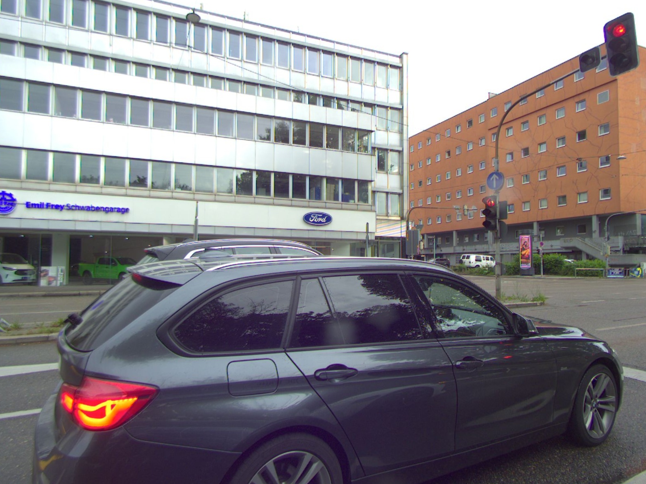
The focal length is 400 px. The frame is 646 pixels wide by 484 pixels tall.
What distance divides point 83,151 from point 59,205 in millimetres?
3201

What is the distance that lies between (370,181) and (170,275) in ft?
106

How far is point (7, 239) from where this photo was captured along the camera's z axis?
32172 mm

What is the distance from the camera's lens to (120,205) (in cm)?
2231

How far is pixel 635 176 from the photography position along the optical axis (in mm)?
52307

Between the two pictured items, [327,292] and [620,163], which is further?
[620,163]

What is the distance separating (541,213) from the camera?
2345 inches

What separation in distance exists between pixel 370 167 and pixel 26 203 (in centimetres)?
2099

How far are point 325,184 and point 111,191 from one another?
13.5 m

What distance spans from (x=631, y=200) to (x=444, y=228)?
3191 centimetres

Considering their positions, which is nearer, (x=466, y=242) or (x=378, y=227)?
(x=378, y=227)

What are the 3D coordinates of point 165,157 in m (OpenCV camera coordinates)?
(-9.29, -4.77, 23.46)

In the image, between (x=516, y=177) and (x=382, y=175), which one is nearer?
(x=382, y=175)

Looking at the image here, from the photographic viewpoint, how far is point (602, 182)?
51.9 m

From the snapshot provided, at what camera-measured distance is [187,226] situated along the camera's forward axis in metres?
23.8

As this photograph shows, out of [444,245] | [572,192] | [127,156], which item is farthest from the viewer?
[444,245]

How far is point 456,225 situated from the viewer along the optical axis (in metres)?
75.2

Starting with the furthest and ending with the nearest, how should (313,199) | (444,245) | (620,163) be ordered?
(444,245), (620,163), (313,199)

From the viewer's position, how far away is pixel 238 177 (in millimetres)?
28296

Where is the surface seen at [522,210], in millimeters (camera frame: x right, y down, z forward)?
(30191, -4562, 62468)

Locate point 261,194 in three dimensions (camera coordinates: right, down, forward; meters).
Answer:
(-4.01, -2.96, 25.95)

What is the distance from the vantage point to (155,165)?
81.8 feet

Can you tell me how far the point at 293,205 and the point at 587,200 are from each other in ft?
148
